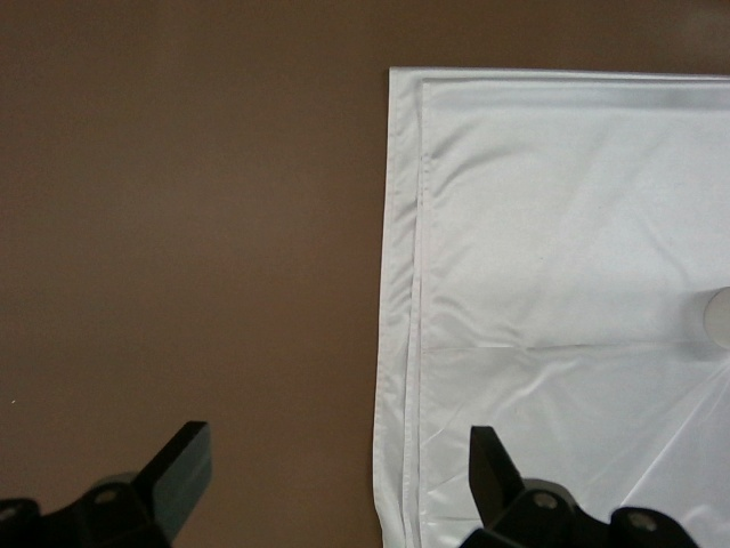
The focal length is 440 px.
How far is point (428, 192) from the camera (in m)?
0.58
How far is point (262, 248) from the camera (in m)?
0.60
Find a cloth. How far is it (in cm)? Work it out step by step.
Position in the image: (556, 246)
Edges: (381, 308), (703, 308)
Span in pixels = 703 - 381 = 322 px
Physical span ≈ 43.7 cm
Depth = focal length · physical span / span in pixels = 440 · 43.7 / 322 = 59.7 cm
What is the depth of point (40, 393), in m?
0.61
